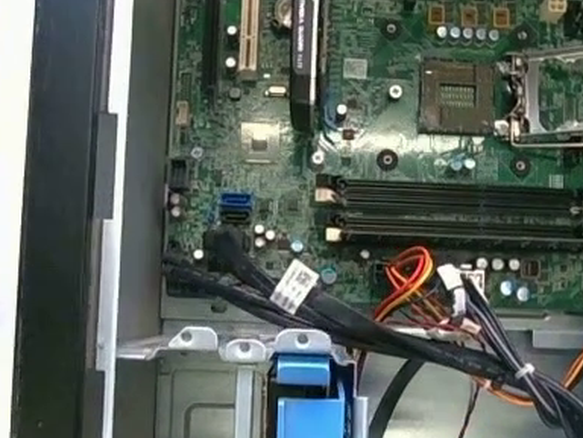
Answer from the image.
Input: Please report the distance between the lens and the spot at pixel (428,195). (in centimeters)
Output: From the lens, the spot at pixel (428,195) is about 32.7 centimeters away.
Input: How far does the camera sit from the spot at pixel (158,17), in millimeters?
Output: The camera sees the spot at pixel (158,17) at a depth of 317 millimeters.
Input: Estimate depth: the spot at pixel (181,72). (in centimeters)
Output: Seen from the camera, the spot at pixel (181,72) lies at a depth of 34.8 centimeters.
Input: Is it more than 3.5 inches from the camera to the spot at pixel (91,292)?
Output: yep
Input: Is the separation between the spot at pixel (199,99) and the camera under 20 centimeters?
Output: nope
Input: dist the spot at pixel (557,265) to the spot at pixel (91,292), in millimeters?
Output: The estimated distance from the spot at pixel (91,292) to the spot at pixel (557,265) is 255 millimeters.
